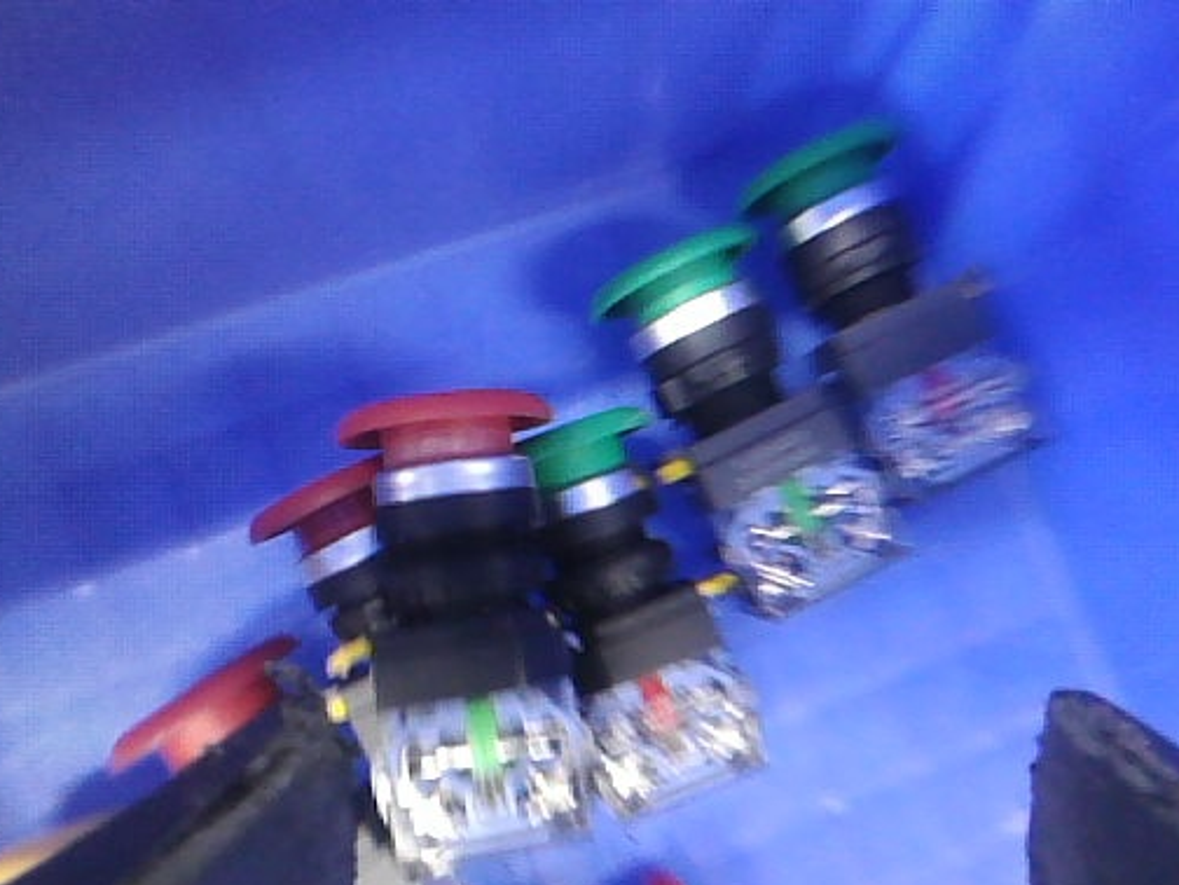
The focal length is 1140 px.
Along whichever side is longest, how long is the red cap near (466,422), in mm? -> About 37 millimetres
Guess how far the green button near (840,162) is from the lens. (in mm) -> About 238 millimetres
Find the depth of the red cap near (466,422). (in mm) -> About 199 millimetres
